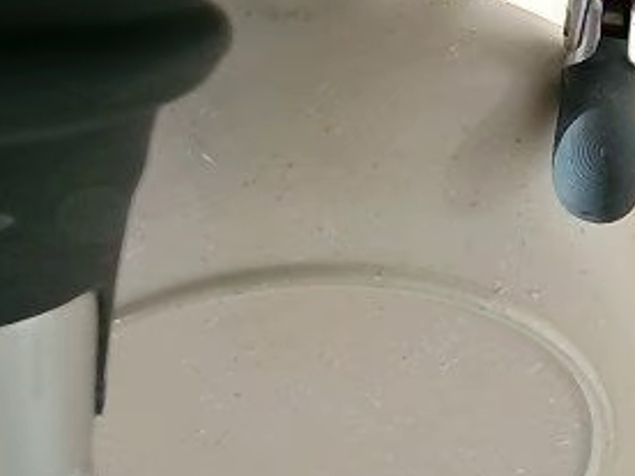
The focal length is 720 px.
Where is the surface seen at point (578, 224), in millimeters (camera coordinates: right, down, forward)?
(53, -3, 143)

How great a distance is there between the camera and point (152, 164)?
0.12 meters

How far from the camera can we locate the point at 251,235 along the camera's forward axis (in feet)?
0.42

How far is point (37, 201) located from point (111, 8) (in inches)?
0.73

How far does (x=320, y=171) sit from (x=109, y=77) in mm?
63

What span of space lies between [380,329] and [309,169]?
0.04 m

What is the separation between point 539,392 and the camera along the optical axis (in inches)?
6.38

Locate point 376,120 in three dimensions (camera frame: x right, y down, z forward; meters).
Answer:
(0.010, -0.020, 0.125)

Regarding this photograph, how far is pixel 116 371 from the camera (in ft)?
0.47

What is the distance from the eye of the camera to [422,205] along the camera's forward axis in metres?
0.13

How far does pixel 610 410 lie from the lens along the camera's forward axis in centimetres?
16.9

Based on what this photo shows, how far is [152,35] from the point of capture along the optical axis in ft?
0.22

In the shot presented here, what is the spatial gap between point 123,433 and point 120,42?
0.12 metres

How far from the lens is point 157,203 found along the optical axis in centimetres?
12.6

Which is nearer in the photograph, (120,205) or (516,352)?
(120,205)

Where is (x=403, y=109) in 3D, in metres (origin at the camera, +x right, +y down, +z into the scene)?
(0.015, -0.022, 0.125)

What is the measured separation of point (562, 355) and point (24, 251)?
0.12 meters

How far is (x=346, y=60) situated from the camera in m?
0.12

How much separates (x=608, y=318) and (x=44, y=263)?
0.12 metres

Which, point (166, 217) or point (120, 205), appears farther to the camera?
point (166, 217)

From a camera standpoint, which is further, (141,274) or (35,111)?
(141,274)
